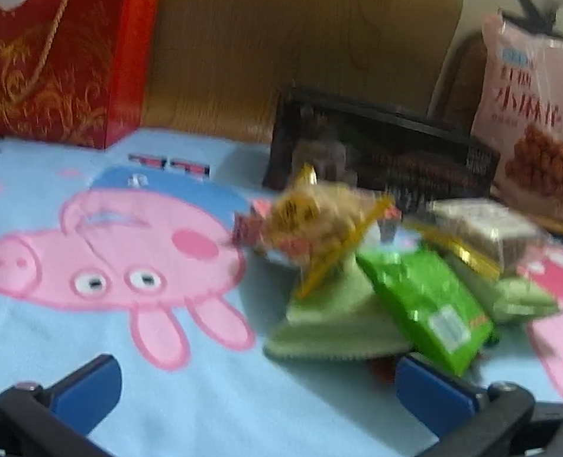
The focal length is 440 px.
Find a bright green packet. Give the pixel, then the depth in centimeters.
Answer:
(428, 308), 18.1 centimeters

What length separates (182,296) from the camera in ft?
0.733

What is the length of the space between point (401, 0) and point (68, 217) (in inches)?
17.12

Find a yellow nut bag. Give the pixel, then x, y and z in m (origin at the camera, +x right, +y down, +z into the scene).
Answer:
[327,219], at (0.023, -0.004, 0.220)

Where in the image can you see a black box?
(378,157)

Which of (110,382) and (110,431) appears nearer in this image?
(110,382)

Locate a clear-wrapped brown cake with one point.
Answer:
(484,225)

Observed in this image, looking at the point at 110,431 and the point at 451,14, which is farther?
the point at 451,14

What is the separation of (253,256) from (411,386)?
166 mm

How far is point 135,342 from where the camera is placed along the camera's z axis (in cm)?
18.7

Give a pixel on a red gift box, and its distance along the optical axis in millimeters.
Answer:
(58,51), 357 millimeters

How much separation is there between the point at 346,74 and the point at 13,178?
1.280 ft

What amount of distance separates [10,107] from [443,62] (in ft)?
1.661

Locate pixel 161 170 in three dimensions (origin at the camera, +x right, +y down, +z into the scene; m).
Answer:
(-0.103, -0.051, 0.370)

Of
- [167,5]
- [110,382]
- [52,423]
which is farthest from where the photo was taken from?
[167,5]

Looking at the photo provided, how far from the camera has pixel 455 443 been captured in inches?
2.70

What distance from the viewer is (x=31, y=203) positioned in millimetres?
273

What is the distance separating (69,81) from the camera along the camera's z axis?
1.217 ft

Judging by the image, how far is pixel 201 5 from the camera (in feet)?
1.511

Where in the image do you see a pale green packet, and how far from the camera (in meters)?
[327,323], 0.196 meters

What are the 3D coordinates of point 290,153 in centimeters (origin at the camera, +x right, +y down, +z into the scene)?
(0.7, -6.3, 36.8)

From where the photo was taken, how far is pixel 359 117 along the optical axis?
1.157 feet

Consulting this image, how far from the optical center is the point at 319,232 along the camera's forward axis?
218 mm
